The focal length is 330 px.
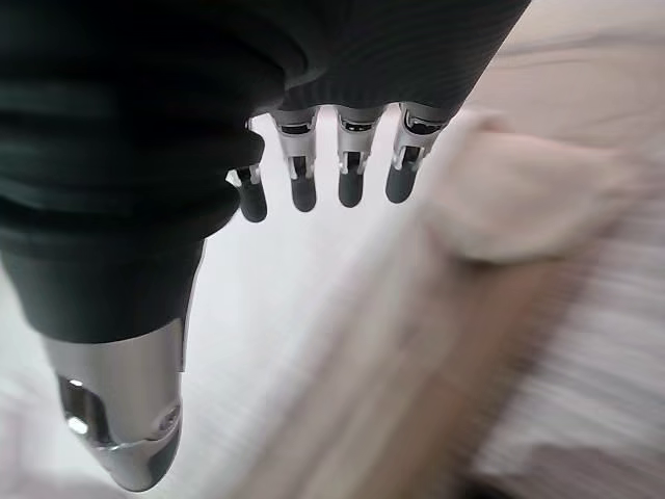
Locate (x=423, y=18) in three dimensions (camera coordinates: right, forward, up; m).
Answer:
(0.024, 0.073, 0.056)

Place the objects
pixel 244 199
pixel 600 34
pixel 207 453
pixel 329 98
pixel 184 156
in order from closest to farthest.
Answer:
pixel 184 156 → pixel 329 98 → pixel 244 199 → pixel 207 453 → pixel 600 34

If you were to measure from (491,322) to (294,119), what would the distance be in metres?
0.418

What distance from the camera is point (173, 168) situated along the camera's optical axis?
2.13 inches

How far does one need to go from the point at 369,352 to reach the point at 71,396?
337 mm

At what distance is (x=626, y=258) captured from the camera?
0.633m

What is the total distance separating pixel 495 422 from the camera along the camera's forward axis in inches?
23.15

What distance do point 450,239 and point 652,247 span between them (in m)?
0.530

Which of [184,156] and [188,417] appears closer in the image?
[184,156]

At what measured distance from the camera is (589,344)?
0.591 meters

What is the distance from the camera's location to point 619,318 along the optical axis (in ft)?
1.939

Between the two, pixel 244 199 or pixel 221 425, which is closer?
pixel 244 199

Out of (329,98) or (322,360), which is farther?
(322,360)

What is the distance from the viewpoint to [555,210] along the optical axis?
1.470 ft

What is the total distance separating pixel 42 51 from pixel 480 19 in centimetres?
8.7

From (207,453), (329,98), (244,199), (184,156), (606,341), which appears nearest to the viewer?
(184,156)

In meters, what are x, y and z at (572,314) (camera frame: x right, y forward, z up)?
(0.487, 0.624, -0.093)

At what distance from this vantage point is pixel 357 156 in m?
0.146

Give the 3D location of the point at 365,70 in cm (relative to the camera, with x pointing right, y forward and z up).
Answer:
(1.3, 8.9, 5.3)

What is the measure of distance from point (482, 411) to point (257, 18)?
706mm

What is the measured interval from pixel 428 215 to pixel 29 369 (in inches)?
19.61

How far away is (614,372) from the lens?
0.558 m

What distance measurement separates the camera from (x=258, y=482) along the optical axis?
33.4cm
